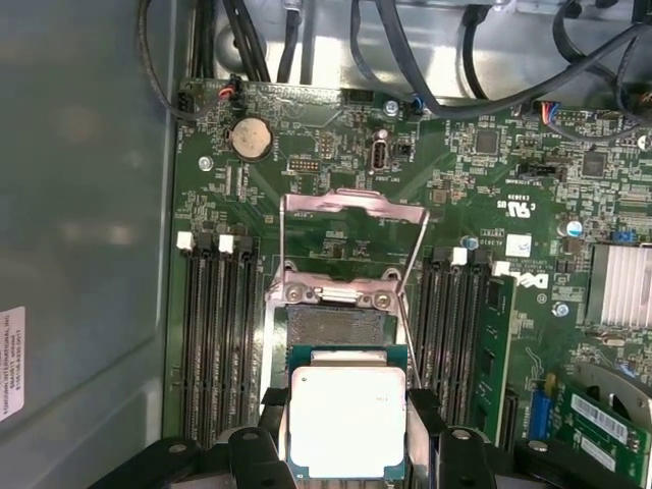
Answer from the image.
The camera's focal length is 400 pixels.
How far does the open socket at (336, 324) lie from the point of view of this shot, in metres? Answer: 0.215
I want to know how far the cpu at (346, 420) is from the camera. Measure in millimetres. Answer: 144
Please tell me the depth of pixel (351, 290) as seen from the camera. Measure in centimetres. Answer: 21.1
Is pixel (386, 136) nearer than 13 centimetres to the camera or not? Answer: No
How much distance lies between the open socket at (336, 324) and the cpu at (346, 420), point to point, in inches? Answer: 2.9
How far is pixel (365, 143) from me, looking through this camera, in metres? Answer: 0.213
